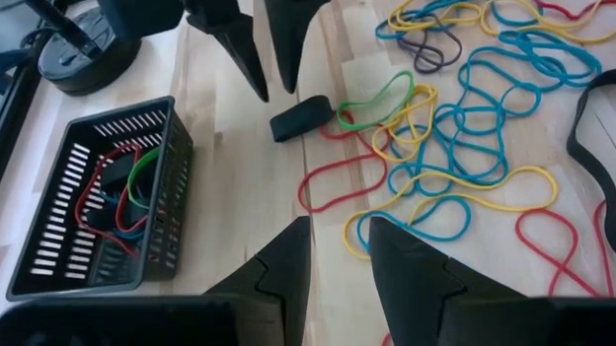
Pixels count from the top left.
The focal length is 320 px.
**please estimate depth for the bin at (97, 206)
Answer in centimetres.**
roughly 29 cm

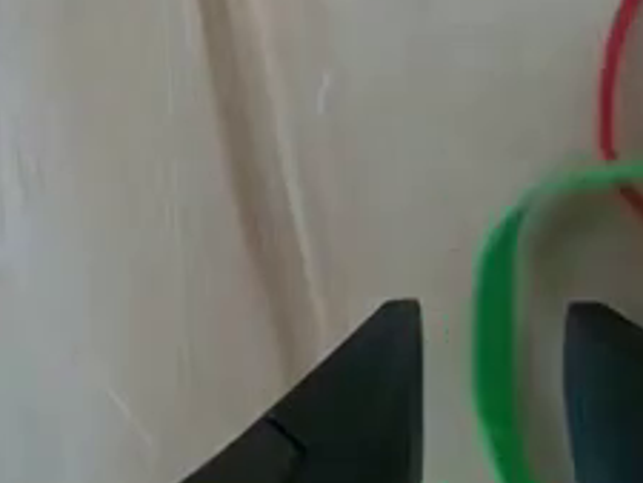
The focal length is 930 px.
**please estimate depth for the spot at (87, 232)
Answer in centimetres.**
roughly 13 cm

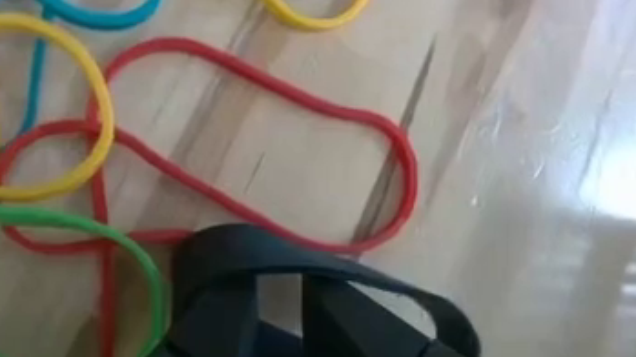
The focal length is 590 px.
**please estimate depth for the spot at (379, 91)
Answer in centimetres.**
roughly 14 cm

